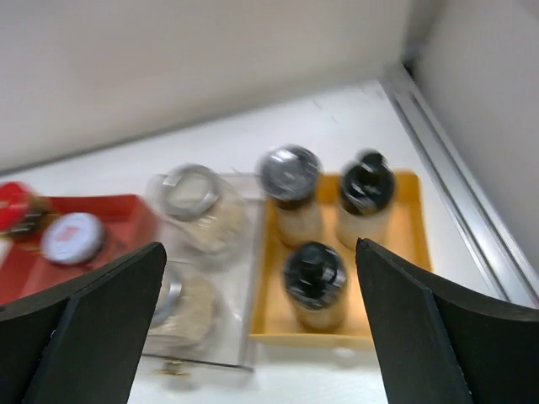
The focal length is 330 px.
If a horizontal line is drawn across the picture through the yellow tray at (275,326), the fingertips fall above it.
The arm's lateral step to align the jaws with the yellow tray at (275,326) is 0.011 metres right.
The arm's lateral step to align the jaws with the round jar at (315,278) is 0.043 metres right.
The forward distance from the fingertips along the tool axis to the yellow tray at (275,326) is 0.056 metres.
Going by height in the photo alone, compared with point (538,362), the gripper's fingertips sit higher.
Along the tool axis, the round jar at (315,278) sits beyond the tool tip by 0.051 metres.
